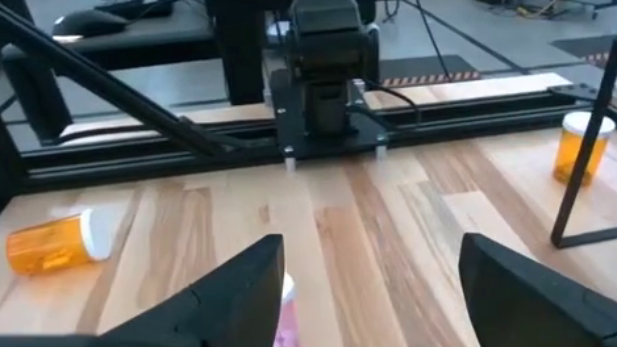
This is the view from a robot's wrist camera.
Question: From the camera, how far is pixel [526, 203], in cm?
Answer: Estimated at 40.7 cm.

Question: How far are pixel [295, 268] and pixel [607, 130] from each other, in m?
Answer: Just about 0.325 m.

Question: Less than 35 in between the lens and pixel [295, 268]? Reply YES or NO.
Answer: YES

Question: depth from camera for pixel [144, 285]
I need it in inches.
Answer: The camera is 14.0 in from pixel [144, 285].

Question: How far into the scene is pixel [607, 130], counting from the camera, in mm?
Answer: Its depth is about 393 mm.

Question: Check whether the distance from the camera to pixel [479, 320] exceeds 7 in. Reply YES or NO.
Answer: NO

